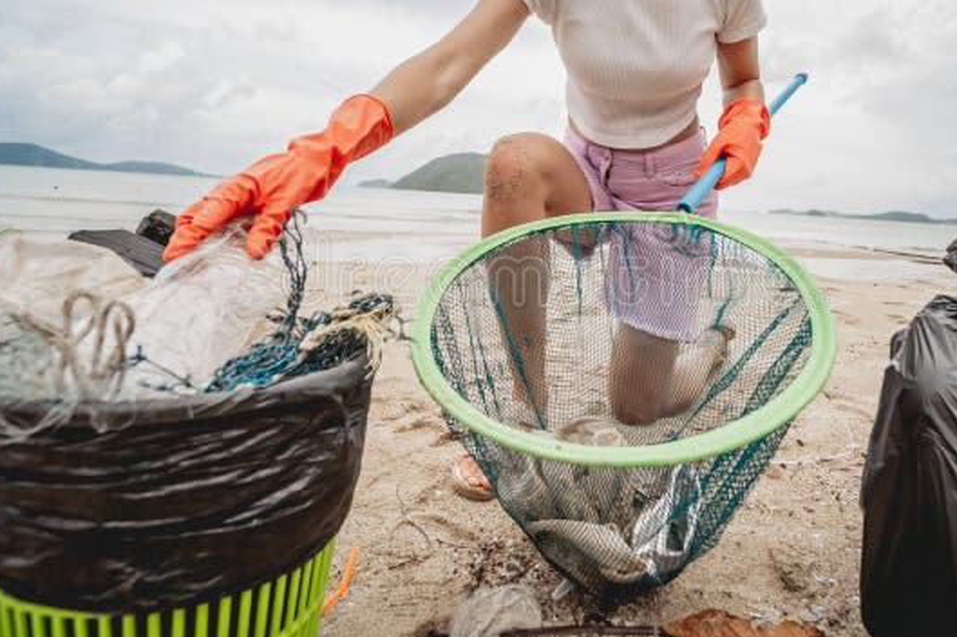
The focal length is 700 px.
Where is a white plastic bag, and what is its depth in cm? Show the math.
Location: (203, 313)
Edge pixels: (123, 388), (277, 250)
Apparent size = sqrt((277 - 123)^2 + (388 - 250)^2) = 207 px
True size ≈ 16.9 cm
Distance from the camera = focal length * true size / apparent size = 700 * 16.9 / 207 = 57.1 cm
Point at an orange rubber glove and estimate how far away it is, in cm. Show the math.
Location: (286, 180)
Edge pixels: (163, 259), (388, 111)
Apparent size = sqrt((388 - 163)^2 + (259 - 111)^2) = 269 px
True size ≈ 25.4 cm
Distance from the camera = focal length * true size / apparent size = 700 * 25.4 / 269 = 66.1 cm
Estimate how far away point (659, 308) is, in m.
0.945
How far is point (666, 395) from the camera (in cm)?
97.0
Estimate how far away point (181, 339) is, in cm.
54.5
